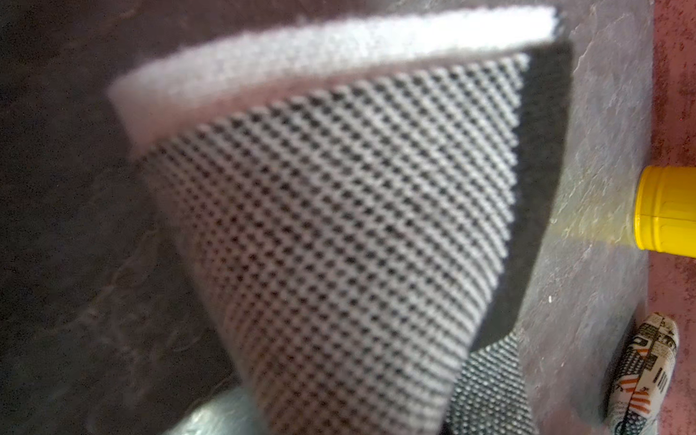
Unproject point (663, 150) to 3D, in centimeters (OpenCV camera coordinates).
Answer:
(41.6, -8.3, 40.1)

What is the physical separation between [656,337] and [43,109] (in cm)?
52.1

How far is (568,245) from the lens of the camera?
0.246 m

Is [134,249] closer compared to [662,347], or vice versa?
[134,249]

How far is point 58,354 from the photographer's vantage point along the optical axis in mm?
78

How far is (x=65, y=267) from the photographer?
0.077m

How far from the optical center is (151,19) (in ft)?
0.256

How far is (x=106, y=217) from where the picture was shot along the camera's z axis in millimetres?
79

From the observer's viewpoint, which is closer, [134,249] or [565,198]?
[134,249]

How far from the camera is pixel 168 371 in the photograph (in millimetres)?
93

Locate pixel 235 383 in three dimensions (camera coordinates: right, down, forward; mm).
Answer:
(-34, 47, 104)

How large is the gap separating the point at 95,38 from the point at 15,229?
0.043m

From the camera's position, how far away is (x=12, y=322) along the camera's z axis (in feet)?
0.240

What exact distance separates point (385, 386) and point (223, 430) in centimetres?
6.7

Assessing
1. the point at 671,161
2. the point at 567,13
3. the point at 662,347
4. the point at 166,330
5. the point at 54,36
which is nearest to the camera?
the point at 54,36

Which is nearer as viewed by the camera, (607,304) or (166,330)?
(166,330)

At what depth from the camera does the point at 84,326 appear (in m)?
0.080

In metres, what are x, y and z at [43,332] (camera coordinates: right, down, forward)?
(-0.068, 0.024, 0.076)

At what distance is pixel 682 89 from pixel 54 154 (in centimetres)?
57.7

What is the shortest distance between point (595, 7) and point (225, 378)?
330 mm

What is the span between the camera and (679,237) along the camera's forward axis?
1.040 ft

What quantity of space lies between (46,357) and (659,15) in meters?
0.596

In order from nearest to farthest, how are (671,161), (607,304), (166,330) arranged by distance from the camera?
1. (166,330)
2. (607,304)
3. (671,161)
